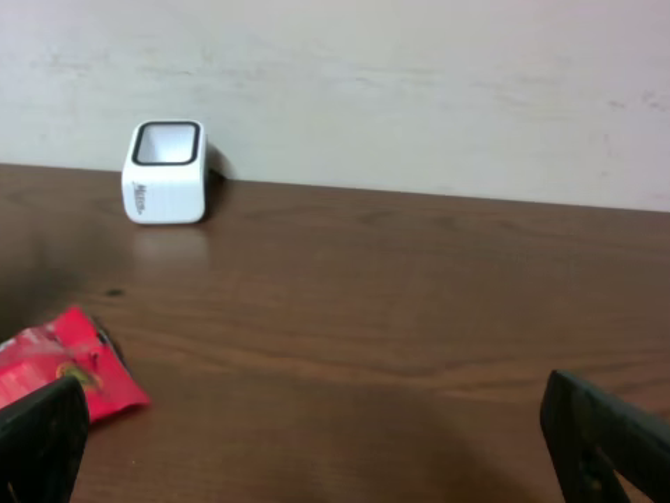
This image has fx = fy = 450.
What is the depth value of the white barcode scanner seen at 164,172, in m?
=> 0.478 m
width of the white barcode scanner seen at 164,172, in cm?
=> 8.6 cm
